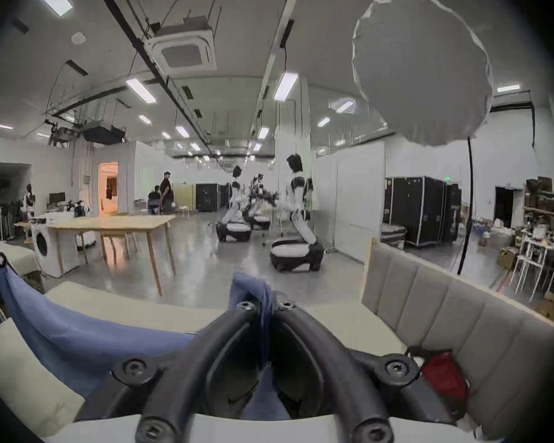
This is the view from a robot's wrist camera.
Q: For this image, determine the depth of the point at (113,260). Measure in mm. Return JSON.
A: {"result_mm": 2137}
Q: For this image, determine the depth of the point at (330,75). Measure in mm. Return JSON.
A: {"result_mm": 4566}
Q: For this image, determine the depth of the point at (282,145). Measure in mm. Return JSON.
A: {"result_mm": 5502}
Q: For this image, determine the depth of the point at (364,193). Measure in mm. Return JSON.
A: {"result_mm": 2410}
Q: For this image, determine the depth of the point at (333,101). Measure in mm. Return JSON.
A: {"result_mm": 6200}
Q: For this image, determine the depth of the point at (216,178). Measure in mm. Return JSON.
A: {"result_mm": 7581}
